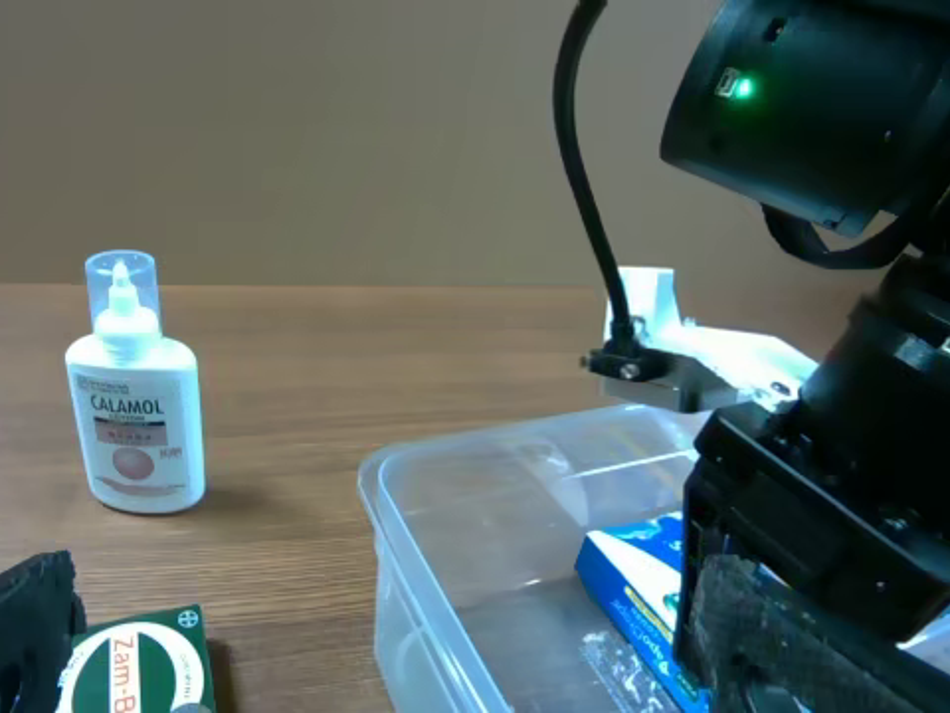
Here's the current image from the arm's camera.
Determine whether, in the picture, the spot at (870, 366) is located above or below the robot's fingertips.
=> above
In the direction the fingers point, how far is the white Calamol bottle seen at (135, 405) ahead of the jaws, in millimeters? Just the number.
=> 192
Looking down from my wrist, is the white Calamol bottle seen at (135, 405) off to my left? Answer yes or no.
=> yes
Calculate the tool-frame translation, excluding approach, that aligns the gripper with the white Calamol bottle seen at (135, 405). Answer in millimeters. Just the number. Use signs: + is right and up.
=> (-120, -82)
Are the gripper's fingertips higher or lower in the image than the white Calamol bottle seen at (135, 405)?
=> lower
